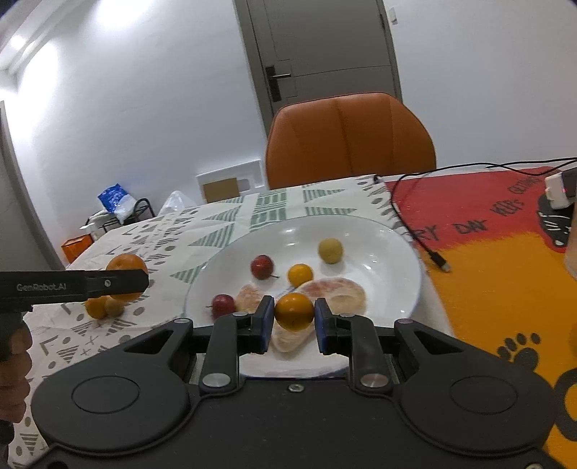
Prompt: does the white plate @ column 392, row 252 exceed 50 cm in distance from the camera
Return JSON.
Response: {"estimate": false}

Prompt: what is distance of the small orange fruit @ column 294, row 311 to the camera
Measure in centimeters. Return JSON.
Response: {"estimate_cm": 12.9}

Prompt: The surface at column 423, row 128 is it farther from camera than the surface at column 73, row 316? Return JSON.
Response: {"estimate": true}

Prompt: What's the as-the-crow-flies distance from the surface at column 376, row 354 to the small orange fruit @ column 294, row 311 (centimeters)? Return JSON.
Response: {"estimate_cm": 6.5}

